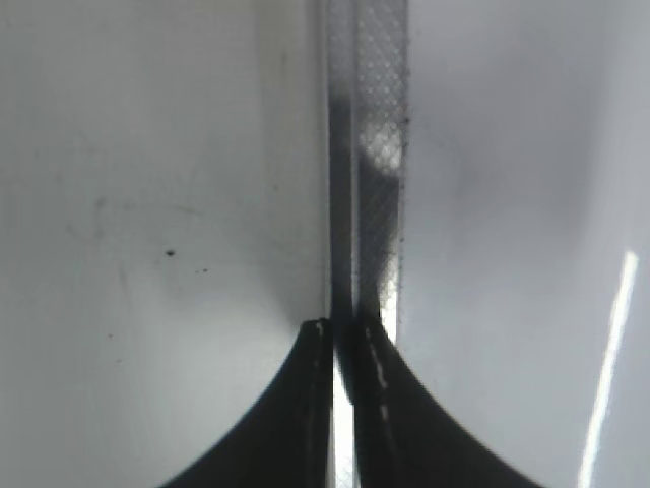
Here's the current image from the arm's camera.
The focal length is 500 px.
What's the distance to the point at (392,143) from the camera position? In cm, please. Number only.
10.3
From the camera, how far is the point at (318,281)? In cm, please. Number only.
11.3
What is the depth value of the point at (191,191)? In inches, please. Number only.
4.1
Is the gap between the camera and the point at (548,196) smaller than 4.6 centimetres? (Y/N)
N
